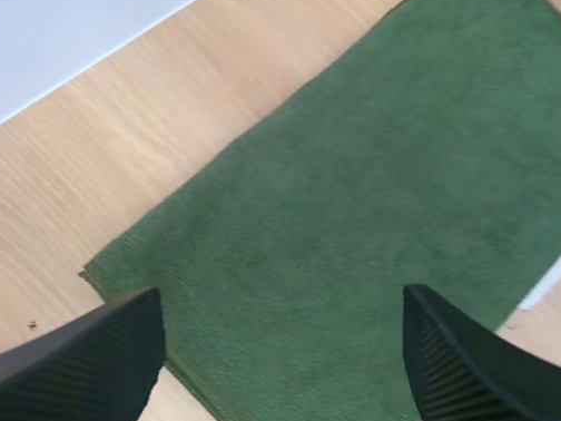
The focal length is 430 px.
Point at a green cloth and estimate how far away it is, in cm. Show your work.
Location: (445, 158)
Endpoints: (291, 99), (507, 316)
Span in the image = sqrt((507 - 291)**2 + (316 - 99)**2) = 306 px
True span ~ 18.8 cm
Depth = focal length * true span / span in the image = 430 * 18.8 / 306 = 26.4 cm
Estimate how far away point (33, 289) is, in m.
0.25
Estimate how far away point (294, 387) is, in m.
0.24
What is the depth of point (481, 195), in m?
0.27
